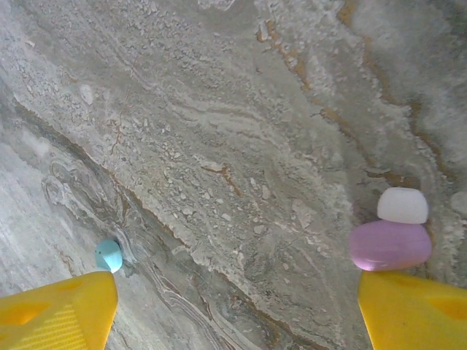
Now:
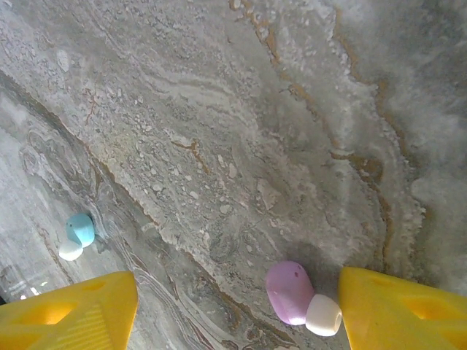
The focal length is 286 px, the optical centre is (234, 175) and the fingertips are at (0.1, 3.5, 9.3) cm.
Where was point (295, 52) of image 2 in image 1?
[326, 79]
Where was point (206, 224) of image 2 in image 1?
[240, 245]
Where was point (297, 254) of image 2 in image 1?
[336, 270]
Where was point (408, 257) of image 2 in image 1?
[451, 267]
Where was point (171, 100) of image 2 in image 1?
[199, 127]
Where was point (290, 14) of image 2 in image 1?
[319, 44]
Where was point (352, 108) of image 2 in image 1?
[386, 128]
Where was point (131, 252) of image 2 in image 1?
[161, 275]
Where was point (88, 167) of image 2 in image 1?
[114, 194]
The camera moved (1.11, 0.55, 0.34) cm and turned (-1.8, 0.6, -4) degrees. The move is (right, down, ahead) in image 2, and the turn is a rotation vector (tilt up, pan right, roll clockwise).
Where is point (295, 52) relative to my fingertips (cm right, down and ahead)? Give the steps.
Same point in image 1: (326, 79)
Lens distortion: small
Without the rotation = (326, 79) rotated by (1.8, -0.6, 4) degrees = (331, 76)
Shift in x = 331 − 295 = 36 px
Pixels from centre = 331 − 234 = 97 px
Depth = (focal length × move right − pixels from centre × move ahead) ÷ shift = (286 × 1.11 − 97 × 0.34) ÷ 36 = (317.46 − 32.98) ÷ 36 = 284.48 ÷ 36 = 7.9 cm
Right of the camera = (x − centre x) × depth ÷ focal length = (295 − 234) × 7.9 ÷ 286 = 1.7 cm
Down from the camera = (y − centre y) × depth ÷ focal length = (52 − 175) × 7.9 ÷ 286 = -3.4 cm
Offset = (right, down, depth) − fingertips = (1.7, -3.4, 7.9) − (0.1, 3.5, 9.3) = (1.6, -6.9, -1.4) cm
Would the fingertips close on that exact spot? no
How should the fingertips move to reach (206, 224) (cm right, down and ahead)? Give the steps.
Same point in image 1: (240, 245)
Lens distortion: small
Without the rotation = (240, 245) rotated by (1.8, -0.6, 4) degrees = (232, 236)
Shift in x = 232 − 206 = 26 px
Pixels from centre = 232 − 234 = -2 px
Depth = (focal length × move right − pixels from centre × move ahead) ÷ shift = (286 × 1.11 − (-2) × 0.34) ÷ 26 = (317.46 − (-0.68)) ÷ 26 = 318.14 ÷ 26 = 12.2 cm
Right of the camera = (x − centre x) × depth ÷ focal length = (206 − 234) × 12.2 ÷ 286 = -1.2 cm
Down from the camera = (y − centre y) × depth ÷ focal length = (224 − 175) × 12.2 ÷ 286 = 2.1 cm
Offset = (right, down, depth) − fingertips = (-1.2, 2.1, 12.2) − (0.1, 3.5, 9.3) = (-1.3, -1.4, 2.9) cm
Would the fingertips close on that exact spot? no
